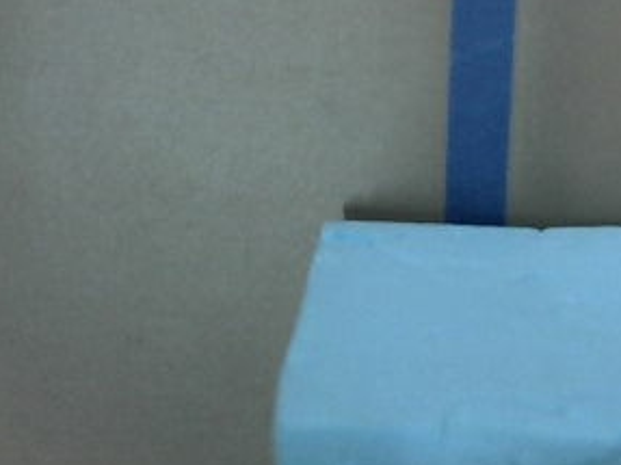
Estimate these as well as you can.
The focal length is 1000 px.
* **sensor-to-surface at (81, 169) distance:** 17.3 cm
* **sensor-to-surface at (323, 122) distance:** 16.2 cm
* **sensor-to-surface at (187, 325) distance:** 17.9 cm
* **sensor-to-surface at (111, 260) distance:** 17.7 cm
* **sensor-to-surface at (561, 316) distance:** 13.2 cm
